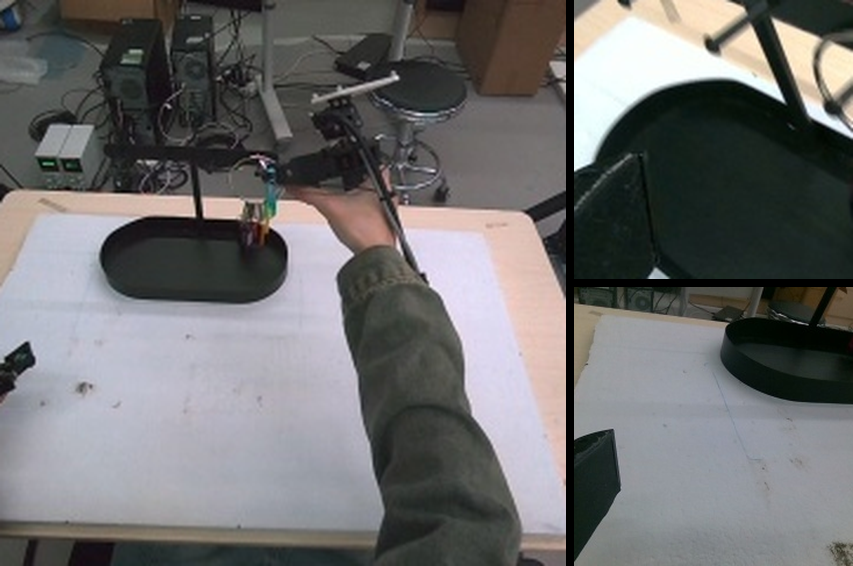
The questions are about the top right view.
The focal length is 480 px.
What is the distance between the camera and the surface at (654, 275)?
0.369 m
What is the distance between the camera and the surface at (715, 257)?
0.357 m
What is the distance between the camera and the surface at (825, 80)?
0.446 m
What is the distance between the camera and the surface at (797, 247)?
0.338 m
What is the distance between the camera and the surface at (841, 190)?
0.350 m
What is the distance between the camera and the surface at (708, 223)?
0.376 m
